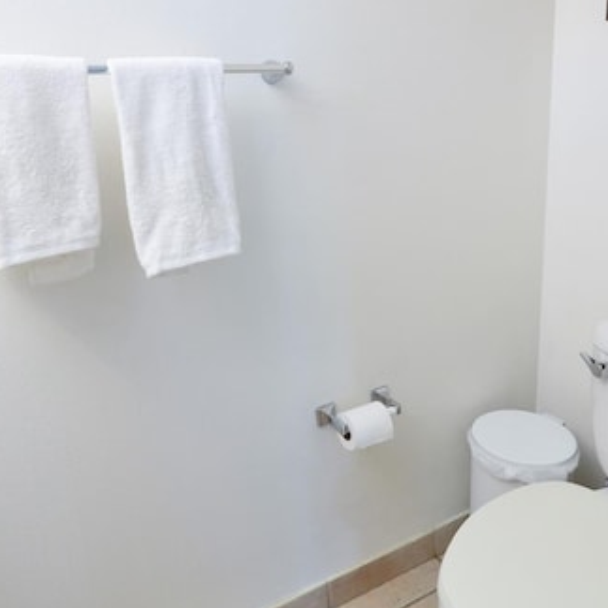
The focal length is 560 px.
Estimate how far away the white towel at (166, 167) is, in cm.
95.5
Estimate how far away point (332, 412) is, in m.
1.35
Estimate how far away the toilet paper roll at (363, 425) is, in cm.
129.5
